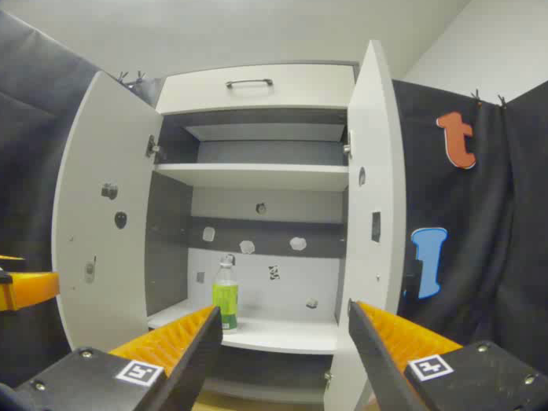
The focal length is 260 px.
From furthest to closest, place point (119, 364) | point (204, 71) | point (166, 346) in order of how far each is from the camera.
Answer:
point (204, 71), point (166, 346), point (119, 364)

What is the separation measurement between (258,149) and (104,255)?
1.970 ft

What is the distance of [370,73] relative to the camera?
298 mm

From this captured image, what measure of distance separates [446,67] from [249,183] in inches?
74.98

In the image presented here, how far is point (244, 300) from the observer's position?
2.502 feet

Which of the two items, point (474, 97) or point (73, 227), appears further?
point (474, 97)

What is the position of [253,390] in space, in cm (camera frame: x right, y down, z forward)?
(-6.6, 62.3, 55.6)

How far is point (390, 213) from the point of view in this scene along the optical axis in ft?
0.784

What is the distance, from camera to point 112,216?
420mm

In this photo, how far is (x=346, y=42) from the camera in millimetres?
1741

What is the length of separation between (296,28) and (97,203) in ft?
7.036

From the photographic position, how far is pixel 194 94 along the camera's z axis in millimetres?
564

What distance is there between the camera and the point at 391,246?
23.0cm

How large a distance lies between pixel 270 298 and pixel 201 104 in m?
0.667

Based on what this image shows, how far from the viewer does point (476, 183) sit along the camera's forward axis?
2.537 ft

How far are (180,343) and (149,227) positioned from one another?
1.780 feet

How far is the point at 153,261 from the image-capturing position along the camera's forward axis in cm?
59.1

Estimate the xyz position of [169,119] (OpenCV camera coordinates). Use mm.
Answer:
(-283, -260, 601)

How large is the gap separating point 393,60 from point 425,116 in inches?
66.29

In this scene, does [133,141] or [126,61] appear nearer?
[133,141]

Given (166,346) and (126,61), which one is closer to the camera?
(166,346)

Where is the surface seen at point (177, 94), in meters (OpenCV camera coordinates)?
(-0.257, -0.329, 0.570)

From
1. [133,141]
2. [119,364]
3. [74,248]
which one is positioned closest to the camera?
[119,364]
